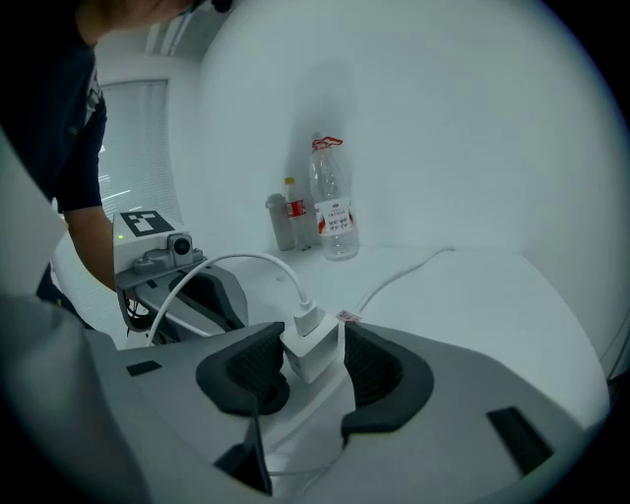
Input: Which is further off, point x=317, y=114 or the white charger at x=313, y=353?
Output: Point x=317, y=114.
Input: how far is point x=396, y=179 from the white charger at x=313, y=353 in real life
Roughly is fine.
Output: Approximately 397 mm.
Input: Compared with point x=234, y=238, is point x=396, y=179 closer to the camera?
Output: Yes.
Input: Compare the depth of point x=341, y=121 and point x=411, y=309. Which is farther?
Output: Point x=341, y=121.
